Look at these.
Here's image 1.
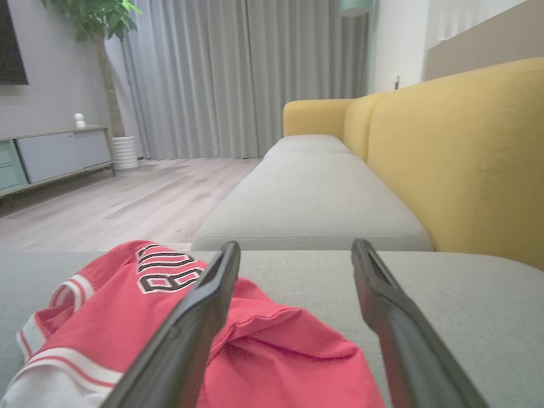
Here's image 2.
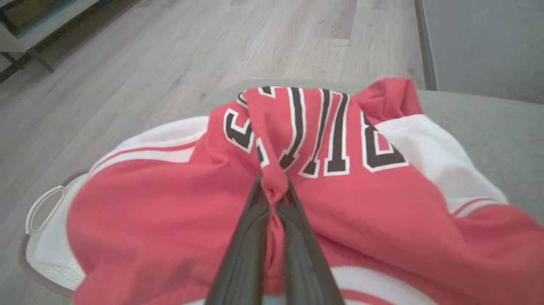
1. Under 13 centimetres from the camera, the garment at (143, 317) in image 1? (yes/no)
no
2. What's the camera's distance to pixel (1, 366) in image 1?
25.2 centimetres
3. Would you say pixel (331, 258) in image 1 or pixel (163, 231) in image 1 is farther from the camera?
pixel (163, 231) in image 1
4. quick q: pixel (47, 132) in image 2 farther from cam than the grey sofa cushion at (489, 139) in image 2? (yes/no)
yes
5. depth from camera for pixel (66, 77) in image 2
100.3 centimetres
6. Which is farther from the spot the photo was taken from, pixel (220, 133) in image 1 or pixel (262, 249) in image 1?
pixel (220, 133) in image 1
